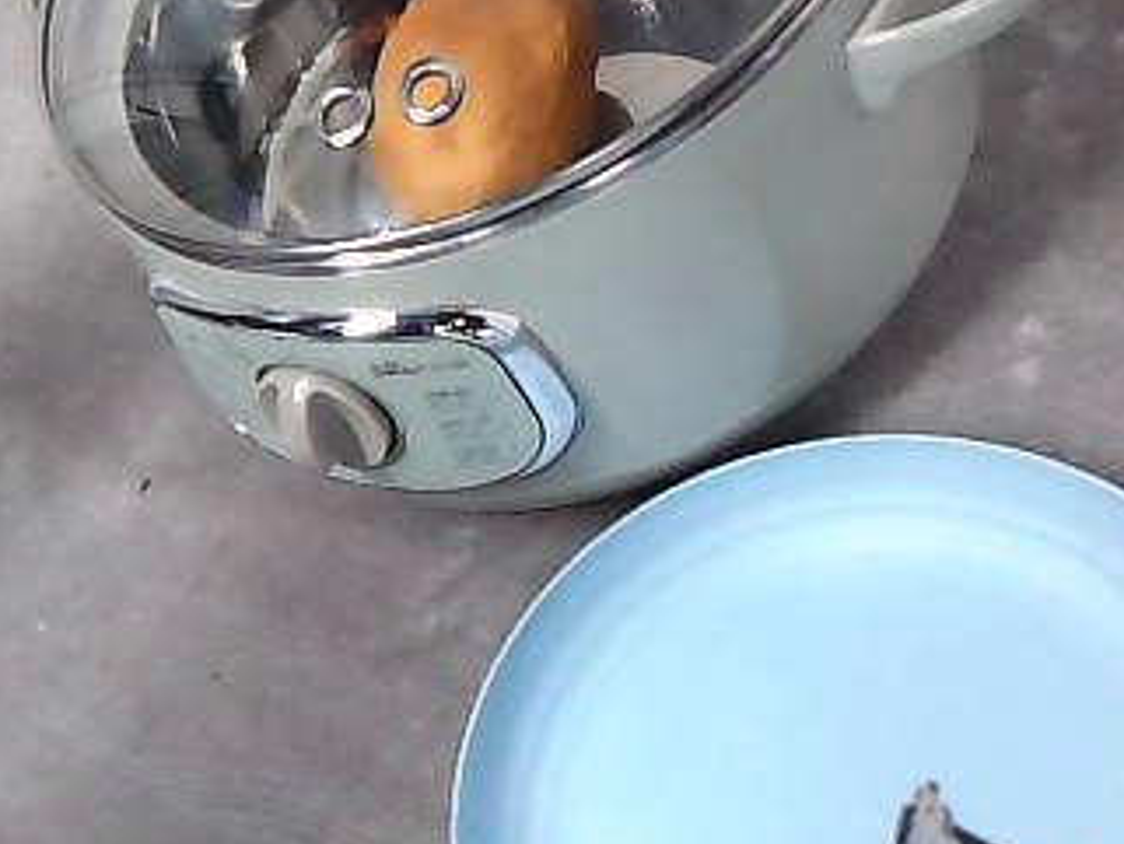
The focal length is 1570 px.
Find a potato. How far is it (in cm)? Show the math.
Position in the image: (484, 68)
Endpoints: (377, 97), (596, 53)
Apparent size = √((596 − 377)² + (97 − 53)²) = 223 px
True size ≈ 6.4 cm
Depth = focal length × true size ÷ apparent size = 1570 × 6.4 ÷ 223 = 45.1 cm
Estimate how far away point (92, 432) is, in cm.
57.0
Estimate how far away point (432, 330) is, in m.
0.378
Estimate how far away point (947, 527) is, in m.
0.411
